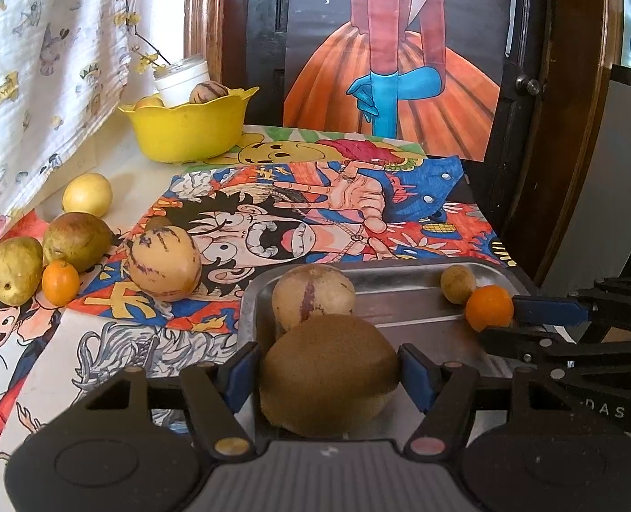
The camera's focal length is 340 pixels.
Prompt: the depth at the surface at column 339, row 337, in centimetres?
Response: Around 12.9cm.

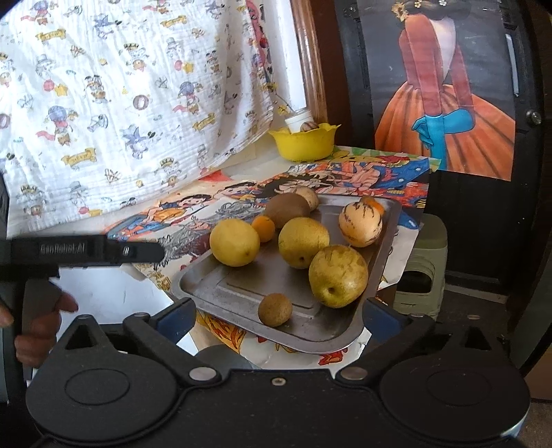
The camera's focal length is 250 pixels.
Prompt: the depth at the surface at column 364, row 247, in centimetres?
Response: Around 29.3cm.

